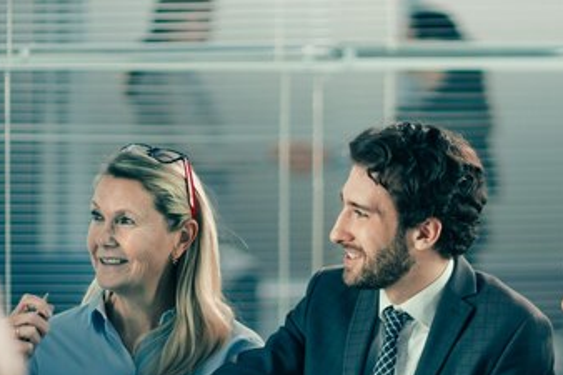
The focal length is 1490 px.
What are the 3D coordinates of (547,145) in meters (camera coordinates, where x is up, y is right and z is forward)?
(0.13, 0.83, 4.64)

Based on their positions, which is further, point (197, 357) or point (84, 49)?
point (84, 49)

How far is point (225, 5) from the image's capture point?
4.62m

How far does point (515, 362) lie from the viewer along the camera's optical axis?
2.98 m

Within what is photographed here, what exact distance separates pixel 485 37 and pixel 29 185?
1.48 metres

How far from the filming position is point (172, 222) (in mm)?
3334

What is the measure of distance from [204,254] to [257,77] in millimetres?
1373

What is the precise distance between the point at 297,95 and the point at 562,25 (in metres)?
0.85

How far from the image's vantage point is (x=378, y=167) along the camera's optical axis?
322cm

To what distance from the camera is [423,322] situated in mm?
3101

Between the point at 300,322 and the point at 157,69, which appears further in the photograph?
the point at 157,69

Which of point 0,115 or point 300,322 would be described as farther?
point 0,115

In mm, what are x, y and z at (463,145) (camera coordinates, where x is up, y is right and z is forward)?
(95, 412, 3362)

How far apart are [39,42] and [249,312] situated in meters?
1.05

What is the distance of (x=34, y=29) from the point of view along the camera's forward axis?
4634mm

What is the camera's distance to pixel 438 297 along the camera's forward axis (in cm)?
311

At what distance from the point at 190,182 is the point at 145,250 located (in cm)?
20

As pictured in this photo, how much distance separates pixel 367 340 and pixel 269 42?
1.72m

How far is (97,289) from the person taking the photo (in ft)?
11.2

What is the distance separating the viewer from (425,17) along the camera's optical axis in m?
4.60

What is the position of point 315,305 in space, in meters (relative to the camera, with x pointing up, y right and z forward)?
(-0.25, 0.07, 3.19)
